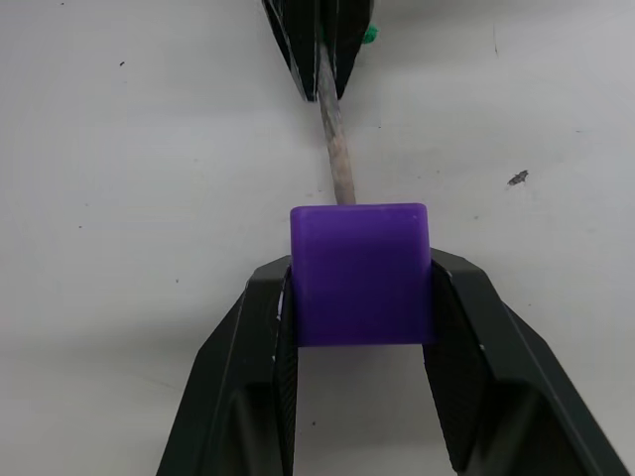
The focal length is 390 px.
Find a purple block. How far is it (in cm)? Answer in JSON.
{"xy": [360, 272], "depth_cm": 7.9}
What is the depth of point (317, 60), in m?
0.097
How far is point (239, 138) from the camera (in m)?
0.112
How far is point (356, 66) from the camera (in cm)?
11.4
